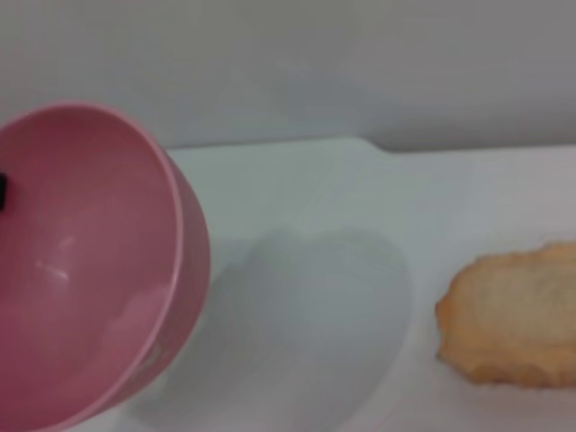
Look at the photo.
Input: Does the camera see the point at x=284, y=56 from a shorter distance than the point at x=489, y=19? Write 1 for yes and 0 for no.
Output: 0
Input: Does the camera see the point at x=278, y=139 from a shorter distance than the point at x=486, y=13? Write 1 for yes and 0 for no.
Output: 0
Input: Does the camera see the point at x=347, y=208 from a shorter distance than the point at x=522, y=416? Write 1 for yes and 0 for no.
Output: 0
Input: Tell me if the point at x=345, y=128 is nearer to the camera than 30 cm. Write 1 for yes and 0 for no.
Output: 0
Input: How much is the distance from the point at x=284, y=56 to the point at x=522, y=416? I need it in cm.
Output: 30.9 cm.
